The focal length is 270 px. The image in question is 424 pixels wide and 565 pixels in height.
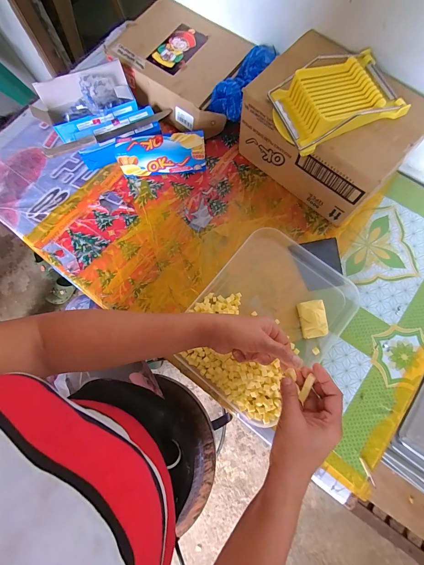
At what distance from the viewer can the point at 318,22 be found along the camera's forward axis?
1.544 feet

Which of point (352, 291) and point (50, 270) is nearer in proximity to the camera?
point (352, 291)

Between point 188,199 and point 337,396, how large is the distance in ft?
1.462

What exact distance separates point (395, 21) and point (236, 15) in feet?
1.067

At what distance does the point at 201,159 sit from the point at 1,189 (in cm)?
43.7

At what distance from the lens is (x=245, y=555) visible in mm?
283

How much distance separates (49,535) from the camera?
172mm

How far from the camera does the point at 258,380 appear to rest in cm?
43.8

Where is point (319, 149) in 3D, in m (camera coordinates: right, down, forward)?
(0.175, -0.217, 0.436)

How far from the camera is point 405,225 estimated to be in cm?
54.7

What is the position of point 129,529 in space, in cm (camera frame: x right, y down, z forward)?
(-6.3, 18.9, 20.4)

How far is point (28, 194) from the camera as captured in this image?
57.1 cm

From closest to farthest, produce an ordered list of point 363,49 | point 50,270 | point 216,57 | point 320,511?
point 363,49
point 216,57
point 320,511
point 50,270

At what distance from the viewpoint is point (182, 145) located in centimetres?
52.0

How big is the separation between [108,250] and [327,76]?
0.490 m

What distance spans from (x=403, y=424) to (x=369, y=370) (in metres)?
0.114

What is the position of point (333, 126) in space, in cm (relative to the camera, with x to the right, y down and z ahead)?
(18.2, -23.4, 39.8)

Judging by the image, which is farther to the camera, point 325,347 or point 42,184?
point 42,184

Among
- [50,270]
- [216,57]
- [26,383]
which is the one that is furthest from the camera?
[50,270]

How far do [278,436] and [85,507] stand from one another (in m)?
0.210

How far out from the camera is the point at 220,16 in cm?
58.6

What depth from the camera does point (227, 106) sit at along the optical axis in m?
0.540
